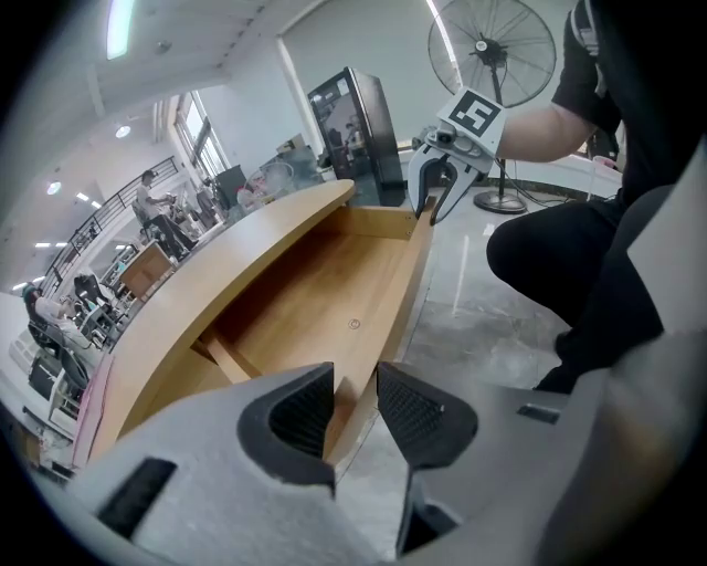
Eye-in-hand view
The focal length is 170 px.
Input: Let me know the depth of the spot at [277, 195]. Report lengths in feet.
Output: Maybe 6.4 feet.
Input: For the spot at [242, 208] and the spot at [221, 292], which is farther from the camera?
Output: Farther: the spot at [242, 208]
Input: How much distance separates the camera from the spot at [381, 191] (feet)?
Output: Its depth is about 3.7 feet.
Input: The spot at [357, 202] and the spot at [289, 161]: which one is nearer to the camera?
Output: The spot at [357, 202], it seems.
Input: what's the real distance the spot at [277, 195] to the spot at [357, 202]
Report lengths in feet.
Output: About 4.3 feet, straight-line.
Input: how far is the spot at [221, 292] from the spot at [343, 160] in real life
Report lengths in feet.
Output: Just about 4.3 feet.
